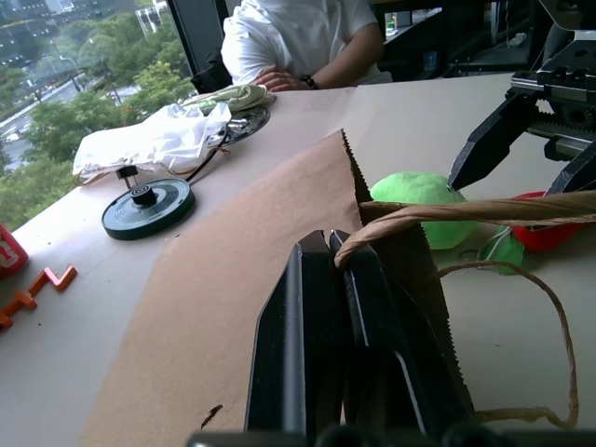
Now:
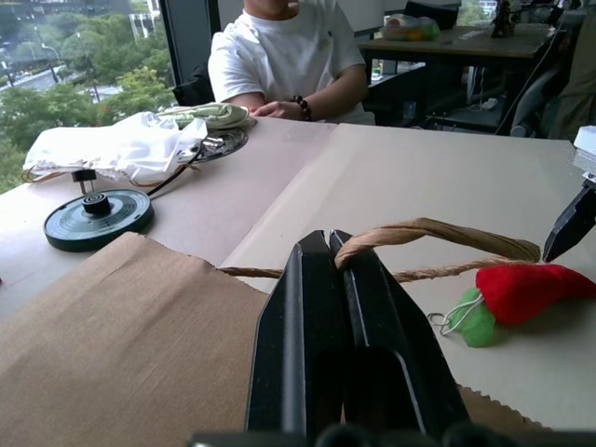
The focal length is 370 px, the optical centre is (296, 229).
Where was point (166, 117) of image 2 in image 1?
[190, 107]
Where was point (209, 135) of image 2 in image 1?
[233, 117]
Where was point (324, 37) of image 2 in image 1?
[332, 3]
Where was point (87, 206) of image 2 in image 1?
[135, 198]
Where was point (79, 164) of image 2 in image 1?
[121, 162]
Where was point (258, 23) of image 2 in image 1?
[264, 2]
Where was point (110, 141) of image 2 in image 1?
[144, 136]
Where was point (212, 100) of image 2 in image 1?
[230, 83]
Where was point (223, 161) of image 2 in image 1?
[250, 140]
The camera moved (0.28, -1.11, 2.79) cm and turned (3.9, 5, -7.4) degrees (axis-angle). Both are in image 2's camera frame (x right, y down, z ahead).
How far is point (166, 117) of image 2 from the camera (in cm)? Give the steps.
In image 1: (190, 107)
Lens distortion: small
Without the rotation = (190, 107) rotated by (-3.9, -5, 7.4) degrees = (172, 117)
Parallax in x = 172 − 166 = 6 px, too small to triangulate
Depth by eye ≈ 70.1 cm
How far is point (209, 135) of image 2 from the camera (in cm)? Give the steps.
In image 1: (233, 117)
Lens distortion: small
Without the rotation = (233, 117) rotated by (-3.9, -5, 7.4) degrees = (214, 133)
Parallax in x = 214 − 209 = 5 px, too small to triangulate
Depth by eye ≈ 72.7 cm
